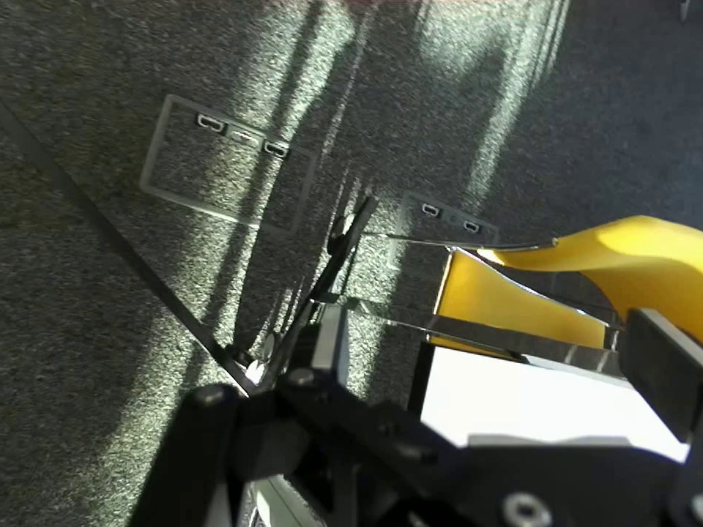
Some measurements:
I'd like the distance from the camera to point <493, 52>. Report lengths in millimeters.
Estimated at 1513 mm.
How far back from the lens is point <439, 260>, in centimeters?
I'd say 142.4 cm.
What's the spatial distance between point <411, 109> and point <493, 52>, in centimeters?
Around 36.9 cm, point to point.
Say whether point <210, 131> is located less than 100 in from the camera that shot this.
Yes.
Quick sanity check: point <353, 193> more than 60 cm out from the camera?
Yes.
